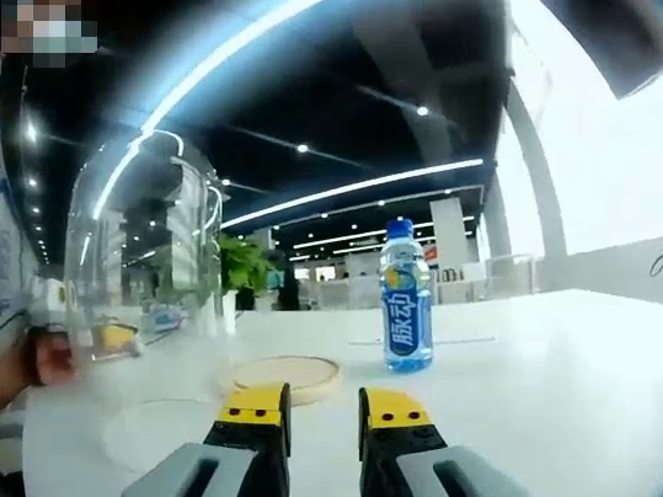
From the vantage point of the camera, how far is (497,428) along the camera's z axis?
13.4 centimetres

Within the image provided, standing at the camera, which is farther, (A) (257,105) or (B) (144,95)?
(A) (257,105)

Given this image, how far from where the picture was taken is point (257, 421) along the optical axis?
0.230 feet

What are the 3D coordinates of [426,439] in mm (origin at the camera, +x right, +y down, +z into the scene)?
(29, 57, 59)

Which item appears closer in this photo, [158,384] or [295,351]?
[158,384]

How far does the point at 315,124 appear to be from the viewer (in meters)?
3.08

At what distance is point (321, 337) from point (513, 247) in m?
4.15

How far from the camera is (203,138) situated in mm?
2878

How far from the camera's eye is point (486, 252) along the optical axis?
16.829 feet

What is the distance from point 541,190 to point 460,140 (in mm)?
1889

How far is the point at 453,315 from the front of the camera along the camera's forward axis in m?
0.70

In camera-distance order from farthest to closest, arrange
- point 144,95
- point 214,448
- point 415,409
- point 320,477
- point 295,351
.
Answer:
1. point 144,95
2. point 295,351
3. point 320,477
4. point 415,409
5. point 214,448

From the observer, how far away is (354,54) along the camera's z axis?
205.9 cm

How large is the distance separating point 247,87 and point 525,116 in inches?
114.62

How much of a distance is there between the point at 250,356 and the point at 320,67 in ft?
8.82

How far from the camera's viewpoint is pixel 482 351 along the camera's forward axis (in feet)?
1.10

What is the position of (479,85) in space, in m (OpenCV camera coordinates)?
(1.812, -2.022, 2.360)

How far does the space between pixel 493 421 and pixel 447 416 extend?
4.5cm

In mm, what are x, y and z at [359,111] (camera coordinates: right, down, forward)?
(355, -1699, 2901)

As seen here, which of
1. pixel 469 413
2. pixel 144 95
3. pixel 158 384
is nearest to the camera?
pixel 469 413

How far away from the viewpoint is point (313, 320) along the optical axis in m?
0.95

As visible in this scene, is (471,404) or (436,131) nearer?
(471,404)

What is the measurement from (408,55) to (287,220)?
150.91 inches
